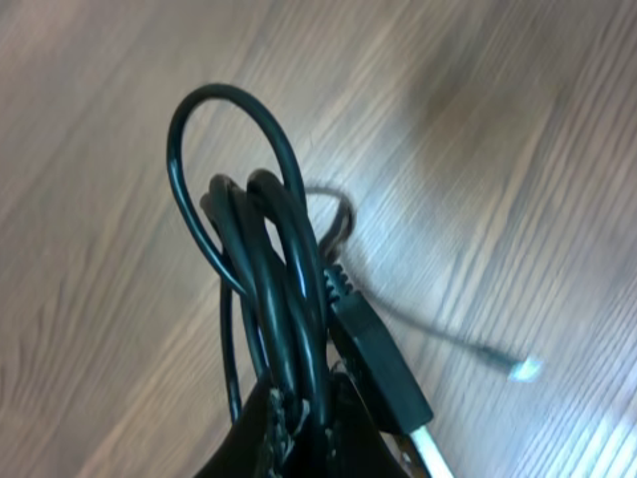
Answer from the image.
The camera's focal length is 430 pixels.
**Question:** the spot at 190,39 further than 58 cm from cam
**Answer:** No

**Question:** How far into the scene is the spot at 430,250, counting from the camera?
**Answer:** Approximately 35.7 cm.

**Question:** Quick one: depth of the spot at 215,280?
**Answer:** 37.6 cm.

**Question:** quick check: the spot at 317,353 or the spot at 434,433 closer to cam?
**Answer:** It looks like the spot at 317,353 is nearer.

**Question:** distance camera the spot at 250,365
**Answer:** Looks like 35.9 cm.

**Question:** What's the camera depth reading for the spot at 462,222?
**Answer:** 35.7 cm.

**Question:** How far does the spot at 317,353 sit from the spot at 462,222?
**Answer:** ~29.9 cm

